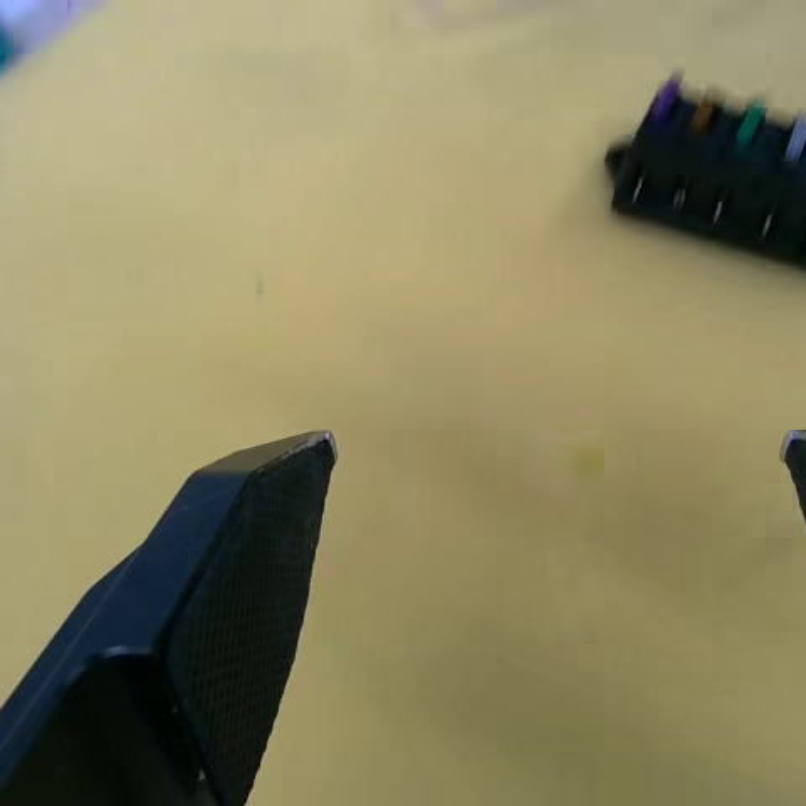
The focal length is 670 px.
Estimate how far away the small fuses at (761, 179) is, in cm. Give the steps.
True size ~ 4.4 cm
Endpoints: (743, 247), (777, 119)
Size in pixels = sqrt((777 - 743)**2 + (247 - 119)**2) = 132 px
Distance = focal length * true size / size in pixels = 670 * 4.4 / 132 = 22.3 cm
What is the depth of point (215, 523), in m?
0.066
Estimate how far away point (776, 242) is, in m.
0.227
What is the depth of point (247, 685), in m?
0.068
